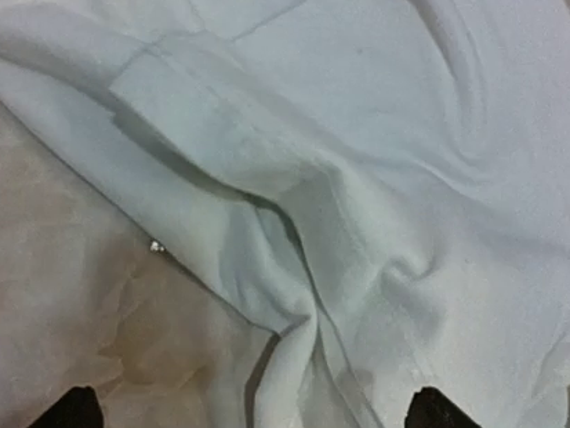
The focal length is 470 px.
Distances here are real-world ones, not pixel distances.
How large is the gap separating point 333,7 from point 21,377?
178mm

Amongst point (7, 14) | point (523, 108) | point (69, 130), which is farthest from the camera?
point (523, 108)

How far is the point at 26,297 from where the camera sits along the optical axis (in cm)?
13.4

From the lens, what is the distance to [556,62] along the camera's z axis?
19.7 cm

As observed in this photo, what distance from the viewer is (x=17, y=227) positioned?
0.447ft

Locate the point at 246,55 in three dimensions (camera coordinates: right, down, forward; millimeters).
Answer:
(-14, -56, 161)

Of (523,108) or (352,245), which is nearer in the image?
(352,245)

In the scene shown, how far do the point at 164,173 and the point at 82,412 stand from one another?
0.09 metres

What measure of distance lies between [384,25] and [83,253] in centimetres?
14.5

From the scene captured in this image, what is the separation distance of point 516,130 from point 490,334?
0.09 metres

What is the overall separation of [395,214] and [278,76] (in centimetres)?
6.7

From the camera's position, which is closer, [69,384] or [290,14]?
[69,384]

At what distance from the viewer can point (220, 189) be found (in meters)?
0.15

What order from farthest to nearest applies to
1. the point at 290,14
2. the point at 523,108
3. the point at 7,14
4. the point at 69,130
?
the point at 523,108 → the point at 290,14 → the point at 69,130 → the point at 7,14

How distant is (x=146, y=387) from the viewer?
141 mm

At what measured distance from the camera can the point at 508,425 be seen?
5.90 inches

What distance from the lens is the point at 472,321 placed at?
14.4cm

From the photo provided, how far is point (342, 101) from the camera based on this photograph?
0.17 meters

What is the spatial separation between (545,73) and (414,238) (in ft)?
0.42

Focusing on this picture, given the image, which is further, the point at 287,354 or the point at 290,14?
the point at 290,14

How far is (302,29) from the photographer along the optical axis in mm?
170

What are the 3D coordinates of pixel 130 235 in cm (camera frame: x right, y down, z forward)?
(-5.0, 0.7, 14.6)

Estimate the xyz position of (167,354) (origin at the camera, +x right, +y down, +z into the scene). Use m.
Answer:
(-0.037, 0.046, 0.144)
